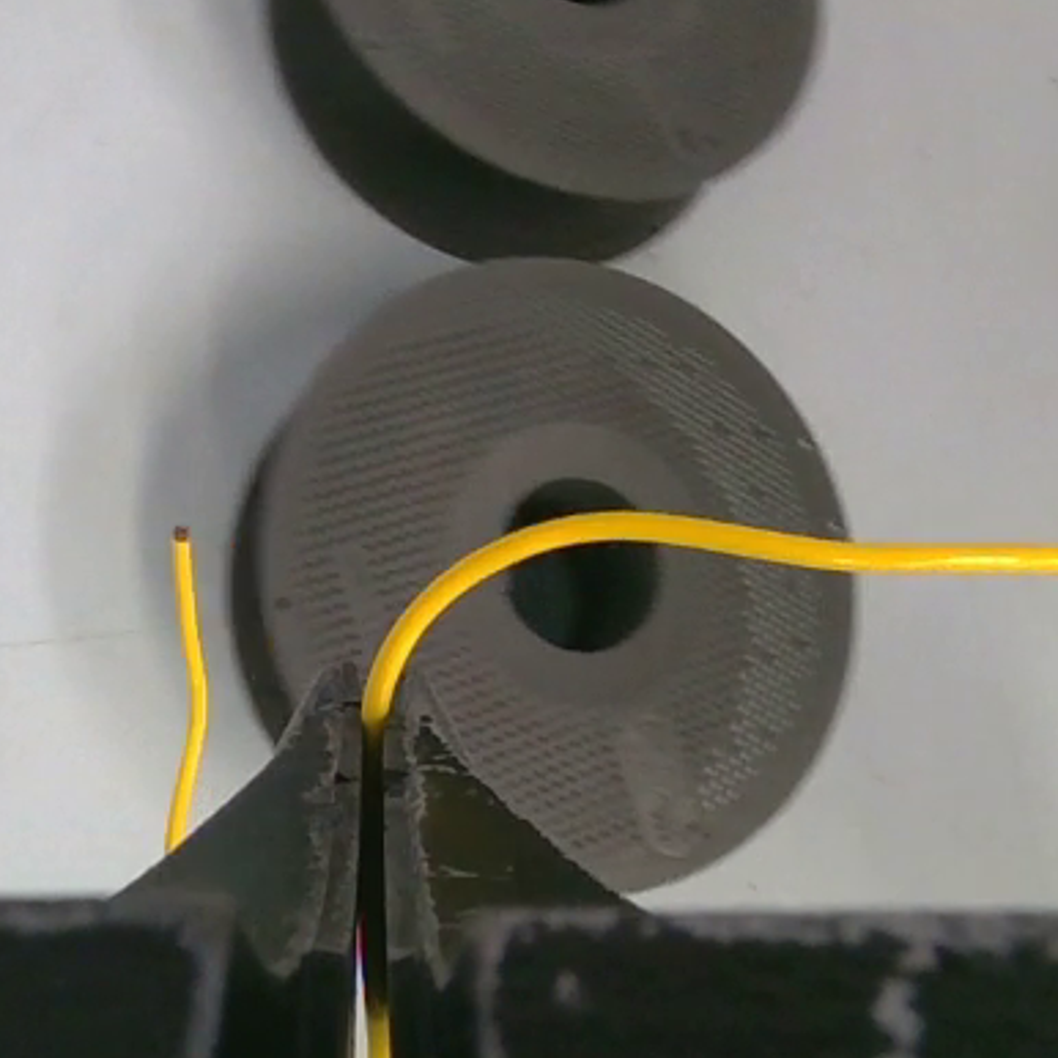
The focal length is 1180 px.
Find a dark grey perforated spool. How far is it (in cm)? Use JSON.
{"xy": [541, 42], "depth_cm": 39.6}
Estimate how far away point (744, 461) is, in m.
0.39
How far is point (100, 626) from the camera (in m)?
0.38
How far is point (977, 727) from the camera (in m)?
0.47
